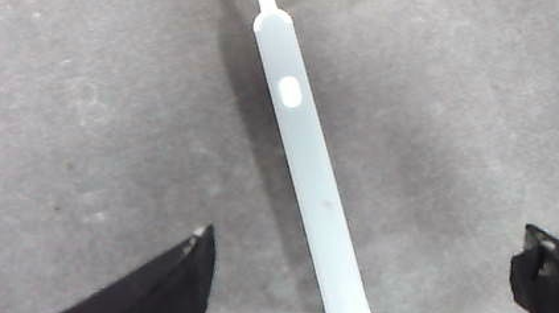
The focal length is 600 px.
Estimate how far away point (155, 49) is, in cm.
29.7
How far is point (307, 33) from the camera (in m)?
0.310
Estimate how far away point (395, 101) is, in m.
0.302
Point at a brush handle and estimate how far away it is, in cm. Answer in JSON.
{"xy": [315, 185], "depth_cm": 26.9}
